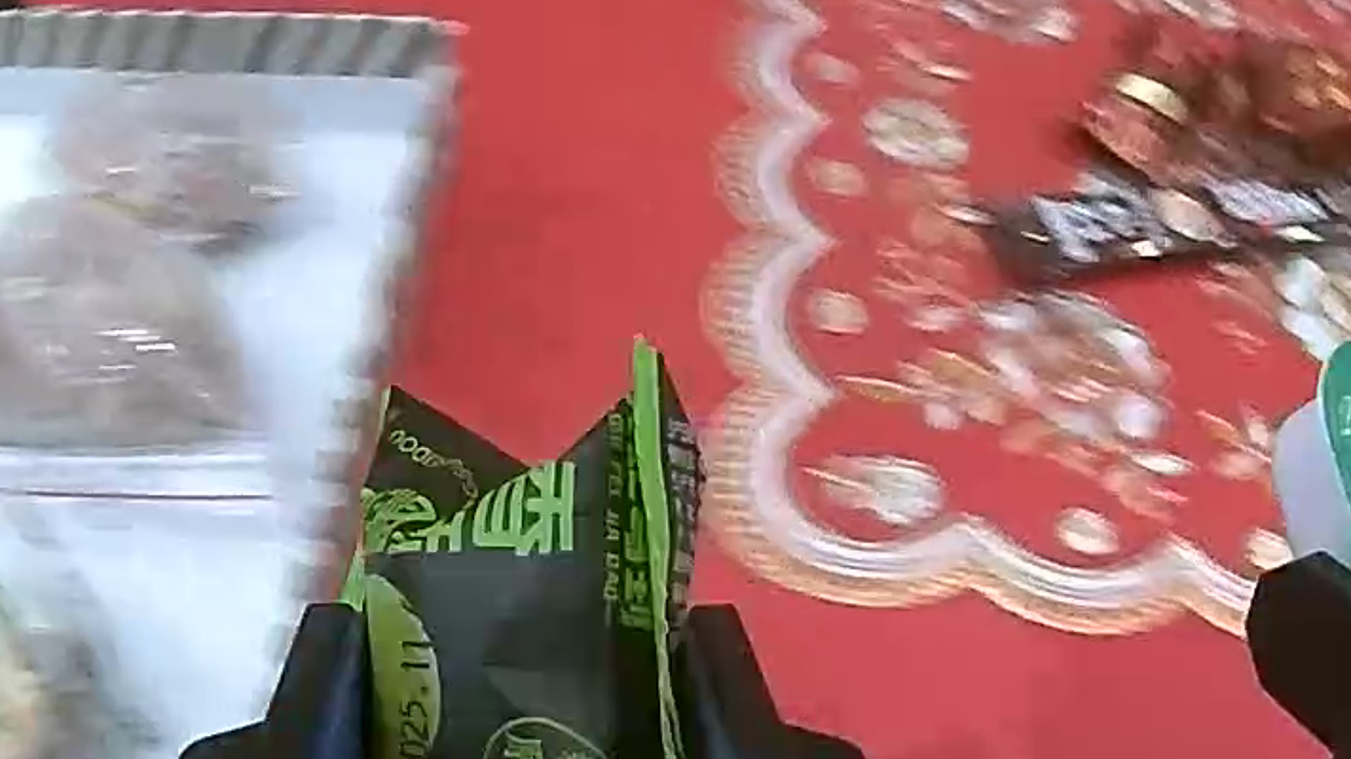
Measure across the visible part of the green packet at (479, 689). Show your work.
True span ~ 2.8 cm
Endpoints: (372, 693), (672, 682)
Apparent span = sqrt((672 - 372)**2 + (693 - 682)**2) = 300 px
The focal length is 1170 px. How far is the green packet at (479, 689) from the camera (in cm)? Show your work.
Distance from the camera = focal length * true span / apparent span = 1170 * 2.8 / 300 = 10.9 cm
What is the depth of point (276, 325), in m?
0.255
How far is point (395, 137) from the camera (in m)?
0.285
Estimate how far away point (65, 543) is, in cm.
22.2
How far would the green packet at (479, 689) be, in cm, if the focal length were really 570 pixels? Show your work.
Distance from the camera = focal length * true span / apparent span = 570 * 2.8 / 300 = 5.3 cm
